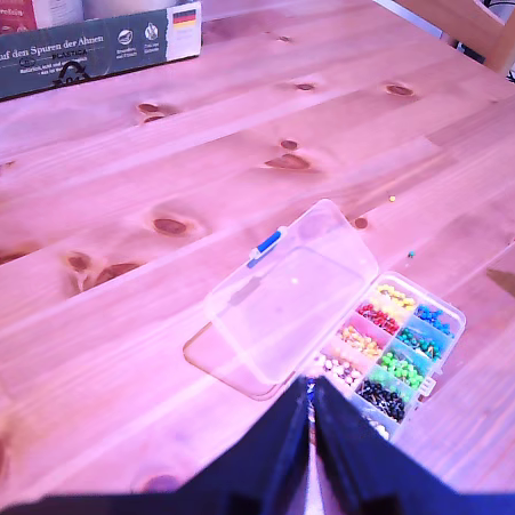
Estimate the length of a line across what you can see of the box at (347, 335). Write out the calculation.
Actual size ~ 12.9 cm
Opposite edges: (251, 253), (418, 395)
Size in the image = sqrt((418 - 251)**2 + (395 - 253)**2) = 219 px
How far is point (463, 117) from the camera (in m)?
0.56
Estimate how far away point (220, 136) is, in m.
0.46
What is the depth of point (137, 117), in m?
0.46
